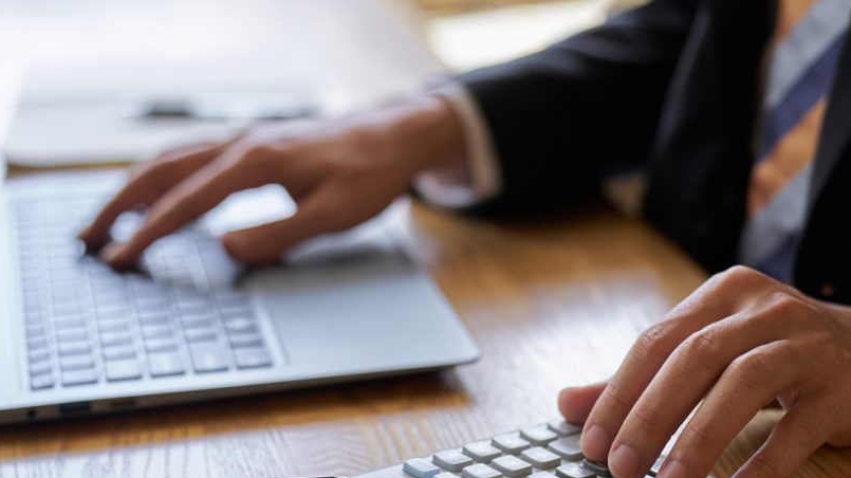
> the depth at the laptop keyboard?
Approximately 817 mm
